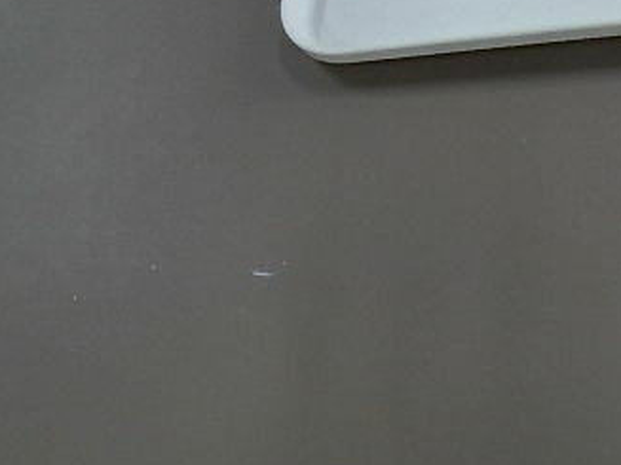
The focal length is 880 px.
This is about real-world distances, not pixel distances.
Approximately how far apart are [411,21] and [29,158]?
19.0 cm

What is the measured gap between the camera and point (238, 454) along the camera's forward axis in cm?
31.6

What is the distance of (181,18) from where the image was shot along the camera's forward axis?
0.439 metres

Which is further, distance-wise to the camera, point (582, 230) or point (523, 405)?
point (582, 230)

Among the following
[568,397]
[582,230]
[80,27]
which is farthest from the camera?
[80,27]

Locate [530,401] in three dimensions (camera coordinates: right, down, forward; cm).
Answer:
(7.2, 5.6, 28.0)

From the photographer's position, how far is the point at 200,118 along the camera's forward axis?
0.403 metres

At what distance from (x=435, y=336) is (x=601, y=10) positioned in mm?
146

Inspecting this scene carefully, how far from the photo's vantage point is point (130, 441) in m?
0.337

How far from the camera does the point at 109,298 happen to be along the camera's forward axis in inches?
14.75

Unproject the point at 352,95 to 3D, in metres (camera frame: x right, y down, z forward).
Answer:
(0.018, -0.057, 0.374)

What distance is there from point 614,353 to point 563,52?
0.128 metres

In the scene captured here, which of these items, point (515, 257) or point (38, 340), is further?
point (38, 340)

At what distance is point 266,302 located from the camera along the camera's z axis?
0.342m

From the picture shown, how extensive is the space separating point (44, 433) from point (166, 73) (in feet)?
0.565

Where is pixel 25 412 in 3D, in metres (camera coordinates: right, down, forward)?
(-0.114, 0.073, 0.364)

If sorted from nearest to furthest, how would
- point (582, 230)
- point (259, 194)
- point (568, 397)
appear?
point (568, 397)
point (582, 230)
point (259, 194)

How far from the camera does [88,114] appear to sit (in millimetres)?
433

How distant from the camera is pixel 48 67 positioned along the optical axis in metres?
0.461

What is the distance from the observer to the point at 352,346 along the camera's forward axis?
1.042 feet

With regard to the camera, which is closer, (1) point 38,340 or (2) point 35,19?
(1) point 38,340

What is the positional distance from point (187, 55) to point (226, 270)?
0.394 ft

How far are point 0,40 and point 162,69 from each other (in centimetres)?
11.0
